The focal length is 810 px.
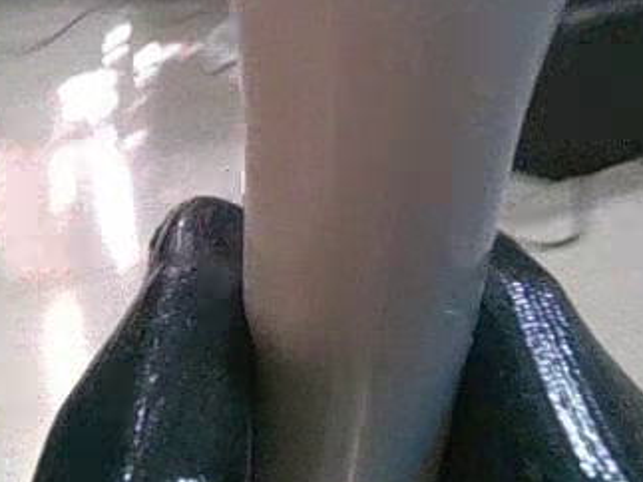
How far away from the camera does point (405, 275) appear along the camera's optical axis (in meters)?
0.062

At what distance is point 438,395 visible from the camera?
0.072 metres

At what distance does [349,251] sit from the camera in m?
0.061

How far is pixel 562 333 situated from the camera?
7.0 cm

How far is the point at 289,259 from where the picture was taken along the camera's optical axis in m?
0.063

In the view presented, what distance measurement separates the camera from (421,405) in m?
0.072

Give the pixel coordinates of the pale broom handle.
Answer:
[391, 52]

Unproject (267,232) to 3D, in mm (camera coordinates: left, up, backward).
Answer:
(4, 1, -63)

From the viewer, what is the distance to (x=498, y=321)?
0.238ft

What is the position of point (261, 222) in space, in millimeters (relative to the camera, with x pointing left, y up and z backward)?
(5, 2, -64)

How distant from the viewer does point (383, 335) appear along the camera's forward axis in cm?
6.5
